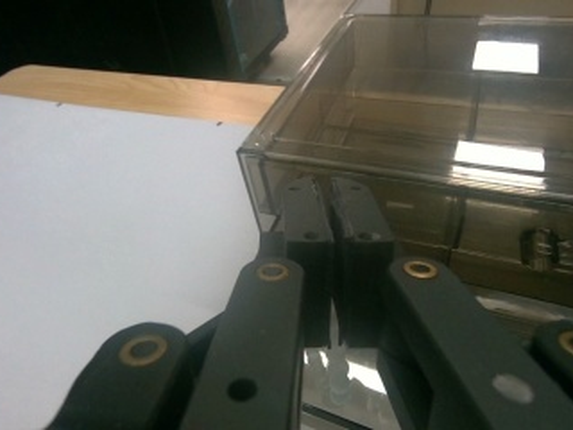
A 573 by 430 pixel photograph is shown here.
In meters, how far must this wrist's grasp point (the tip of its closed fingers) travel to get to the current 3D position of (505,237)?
0.06

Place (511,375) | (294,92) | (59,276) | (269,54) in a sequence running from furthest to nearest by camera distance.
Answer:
(269,54)
(59,276)
(294,92)
(511,375)

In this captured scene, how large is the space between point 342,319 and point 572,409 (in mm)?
45

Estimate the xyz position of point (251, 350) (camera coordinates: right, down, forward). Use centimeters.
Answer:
(-0.5, 1.9, 5.6)

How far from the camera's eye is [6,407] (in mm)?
199

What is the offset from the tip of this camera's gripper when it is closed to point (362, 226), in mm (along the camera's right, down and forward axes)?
(5, -4, -29)

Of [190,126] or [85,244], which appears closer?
[85,244]

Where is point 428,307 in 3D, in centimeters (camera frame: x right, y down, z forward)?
(2.3, 1.5, 6.3)

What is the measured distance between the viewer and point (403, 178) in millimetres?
126

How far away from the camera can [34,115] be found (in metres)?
0.41

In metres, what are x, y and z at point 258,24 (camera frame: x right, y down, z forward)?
(-0.122, -0.846, 1.722)

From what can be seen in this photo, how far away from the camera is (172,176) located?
307 mm

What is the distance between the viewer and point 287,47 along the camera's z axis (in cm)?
196.9

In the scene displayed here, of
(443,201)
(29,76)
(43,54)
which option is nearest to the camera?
(443,201)

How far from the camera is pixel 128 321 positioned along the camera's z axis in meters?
0.22

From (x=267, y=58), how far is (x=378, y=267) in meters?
1.97

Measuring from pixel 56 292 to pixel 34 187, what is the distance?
0.12m

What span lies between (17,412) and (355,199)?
0.688ft

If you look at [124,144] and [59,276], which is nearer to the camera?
[59,276]

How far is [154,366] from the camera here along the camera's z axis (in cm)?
5.5

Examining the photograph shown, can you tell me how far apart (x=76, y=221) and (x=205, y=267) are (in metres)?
0.12

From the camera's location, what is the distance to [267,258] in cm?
7.8

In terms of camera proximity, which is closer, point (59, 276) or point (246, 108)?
point (59, 276)

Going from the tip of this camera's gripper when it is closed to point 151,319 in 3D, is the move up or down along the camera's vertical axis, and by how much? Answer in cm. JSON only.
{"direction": "down", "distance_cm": 5.3}

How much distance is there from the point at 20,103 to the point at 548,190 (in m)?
0.50

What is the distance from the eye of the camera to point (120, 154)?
1.103ft

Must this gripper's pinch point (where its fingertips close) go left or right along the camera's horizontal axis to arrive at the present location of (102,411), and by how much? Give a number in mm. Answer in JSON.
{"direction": "left", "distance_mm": 34}
